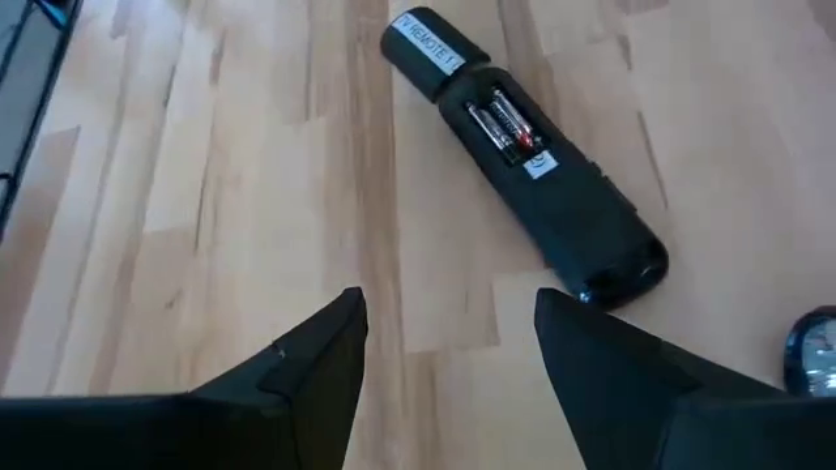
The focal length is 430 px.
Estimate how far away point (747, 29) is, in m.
0.204
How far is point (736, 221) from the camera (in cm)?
17.6
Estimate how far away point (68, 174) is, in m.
0.325
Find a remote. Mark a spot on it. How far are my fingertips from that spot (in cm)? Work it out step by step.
Where the fingertips would meet: pixel (457, 309), depth ≈ 10.9 cm
Remote: pixel (542, 216), depth ≈ 18.3 cm
Forward = object depth - fingertip depth = 18.3 - 10.9 = 7.4 cm
Right of the fingertips ≈ 4.4 cm
Down from the fingertips ≈ -2.7 cm
Straight-line distance = √(forward² + right² + down²) = √(7.4² + 4.4² + (-2.7)²) = 9.0 cm
